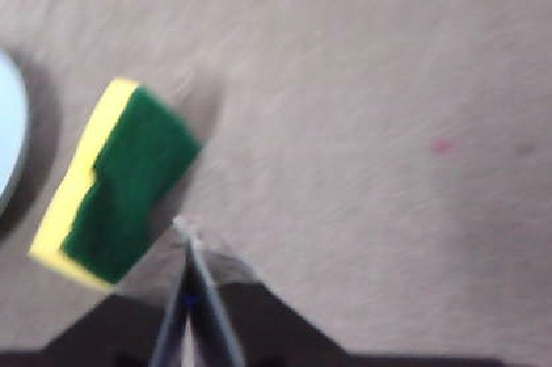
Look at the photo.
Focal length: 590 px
The sponge located at <117, 185>, left of the hand or right of it?

Left

Still short of the sponge located at <117, 185> after the jaws advance 10 inches straight ahead?

No

